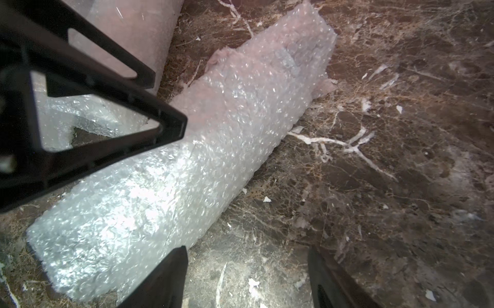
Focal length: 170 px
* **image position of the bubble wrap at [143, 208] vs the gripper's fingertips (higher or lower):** higher
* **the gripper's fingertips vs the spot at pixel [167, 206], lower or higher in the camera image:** lower
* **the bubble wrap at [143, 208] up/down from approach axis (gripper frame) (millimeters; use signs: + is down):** -5
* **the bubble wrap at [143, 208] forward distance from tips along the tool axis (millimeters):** 29
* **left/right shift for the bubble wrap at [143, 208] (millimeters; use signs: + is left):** 71
